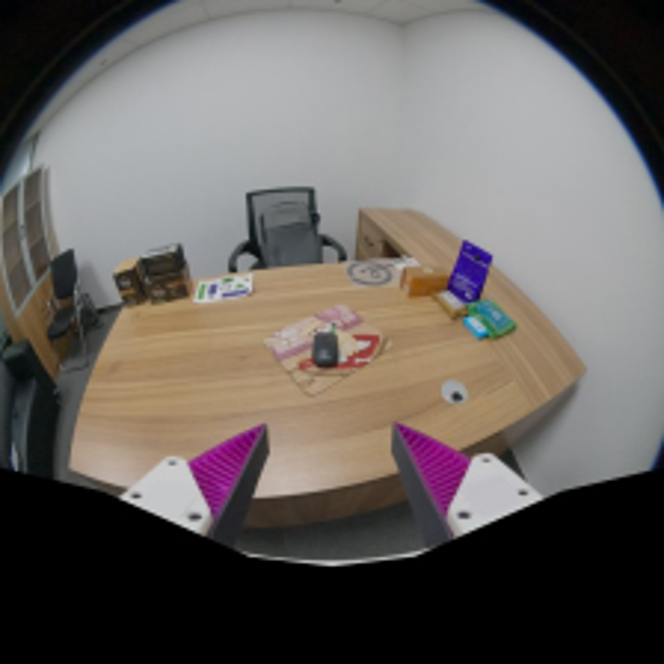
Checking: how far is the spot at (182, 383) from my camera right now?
about 50.7cm
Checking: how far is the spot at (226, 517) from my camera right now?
about 7.1cm
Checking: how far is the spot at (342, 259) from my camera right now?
about 136.1cm
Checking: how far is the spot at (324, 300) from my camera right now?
about 76.1cm
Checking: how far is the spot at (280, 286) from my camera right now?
about 81.0cm
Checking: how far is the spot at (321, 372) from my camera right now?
about 56.1cm
